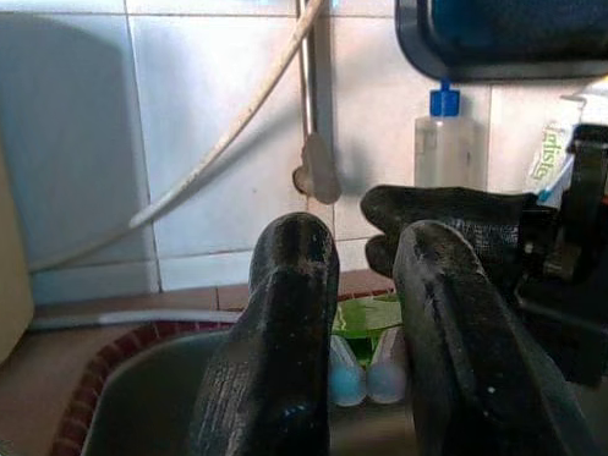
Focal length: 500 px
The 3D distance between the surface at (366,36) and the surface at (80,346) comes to 40.3 centimetres.
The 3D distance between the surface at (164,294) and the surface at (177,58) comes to 23.4 centimetres.
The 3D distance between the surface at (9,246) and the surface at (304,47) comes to 30.7 centimetres.
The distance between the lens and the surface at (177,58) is 47.7 centimetres.
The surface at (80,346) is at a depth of 41.8 centimetres.
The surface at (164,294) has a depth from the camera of 51.1 centimetres.
